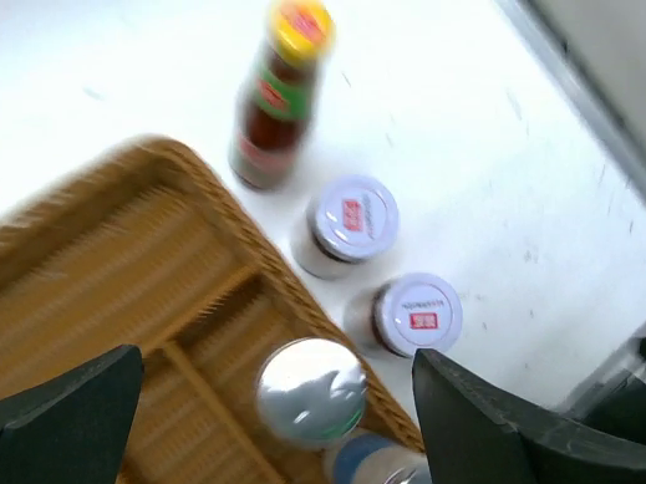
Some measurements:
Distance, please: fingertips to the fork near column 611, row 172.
not in view
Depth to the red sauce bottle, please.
about 290 mm
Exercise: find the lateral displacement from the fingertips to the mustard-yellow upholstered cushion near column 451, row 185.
no mustard-yellow upholstered cushion in this image
